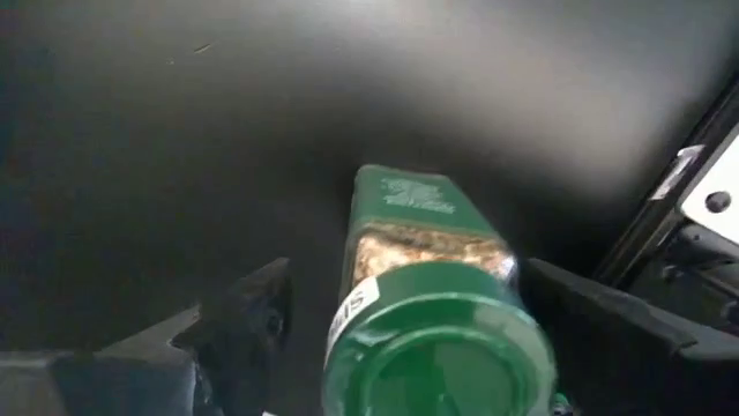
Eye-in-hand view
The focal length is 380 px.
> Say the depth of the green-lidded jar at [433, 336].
roughly 7.0 centimeters
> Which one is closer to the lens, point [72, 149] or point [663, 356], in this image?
point [663, 356]
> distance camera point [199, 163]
roughly 16.5 centimeters
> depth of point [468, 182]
roughly 16.7 centimeters
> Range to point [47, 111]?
roughly 15.7 centimeters
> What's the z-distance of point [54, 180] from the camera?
roughly 16.6 centimeters
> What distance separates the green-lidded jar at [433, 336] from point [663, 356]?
roughly 3.8 centimeters
